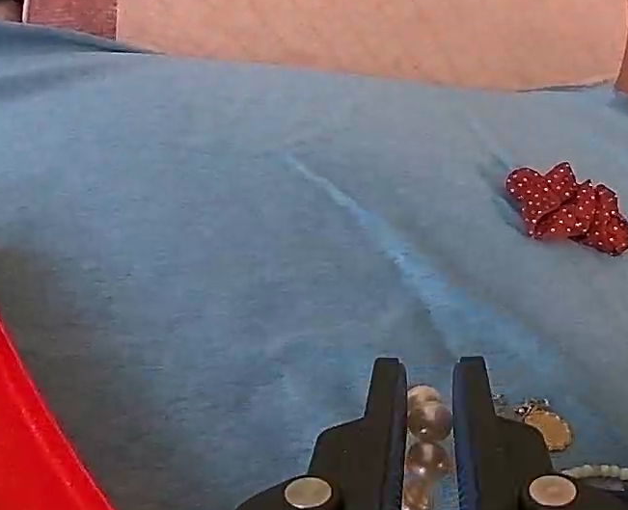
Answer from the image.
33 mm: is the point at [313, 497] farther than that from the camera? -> yes
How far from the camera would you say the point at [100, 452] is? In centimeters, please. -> 21.3 cm
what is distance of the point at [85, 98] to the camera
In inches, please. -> 16.5 in
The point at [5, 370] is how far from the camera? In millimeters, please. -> 221 mm
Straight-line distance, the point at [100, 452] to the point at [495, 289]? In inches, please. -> 9.3 in
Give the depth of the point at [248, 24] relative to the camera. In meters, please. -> 0.553 m
